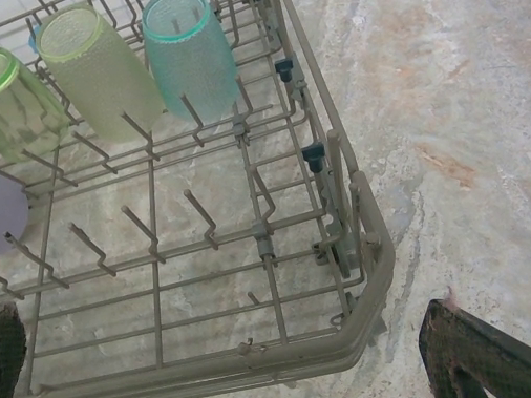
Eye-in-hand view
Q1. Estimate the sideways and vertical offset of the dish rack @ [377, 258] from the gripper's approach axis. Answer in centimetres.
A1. 6.0 right, then 2.5 down

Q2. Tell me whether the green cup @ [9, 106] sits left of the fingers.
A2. yep

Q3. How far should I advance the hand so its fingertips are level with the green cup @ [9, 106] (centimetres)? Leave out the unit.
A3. 29.2

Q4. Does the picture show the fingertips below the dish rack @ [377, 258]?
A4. yep

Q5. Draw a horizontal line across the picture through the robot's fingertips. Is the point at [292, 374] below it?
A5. yep

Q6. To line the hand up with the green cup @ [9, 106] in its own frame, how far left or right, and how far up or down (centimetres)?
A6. 19.2 left, then 3.5 down

